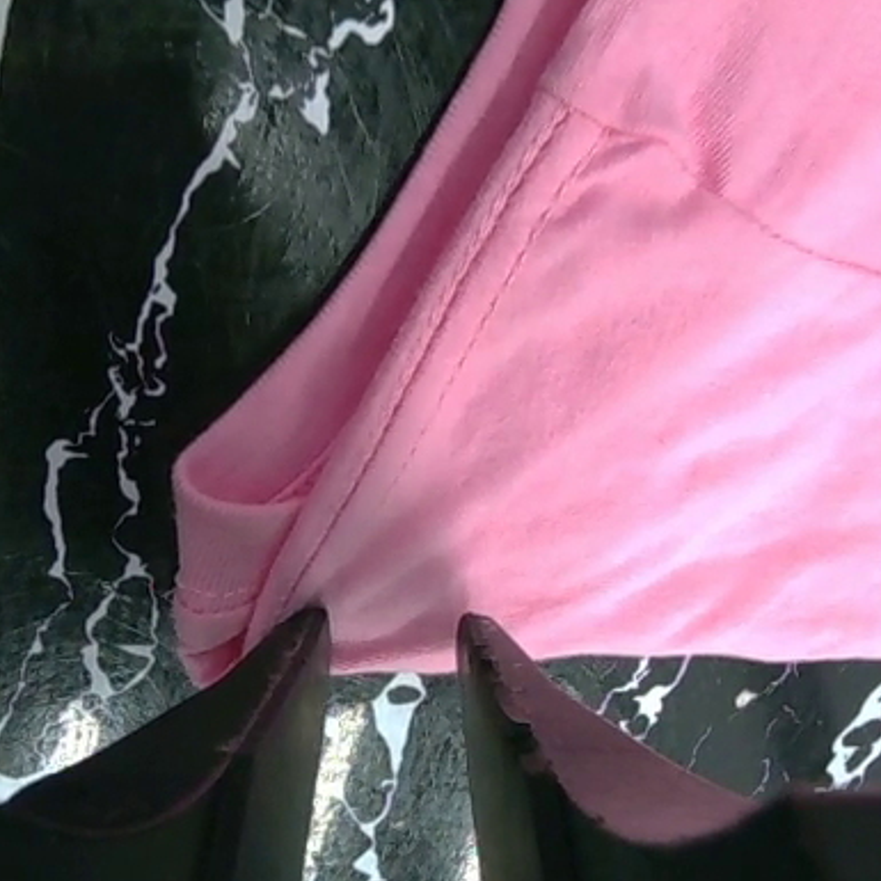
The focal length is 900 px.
In the gripper's forward direction, the gap from the tips to the pink shirt at 760,426 measures 3.2 centimeters.
The lateral correction needed for the pink shirt at 760,426 is to the right.
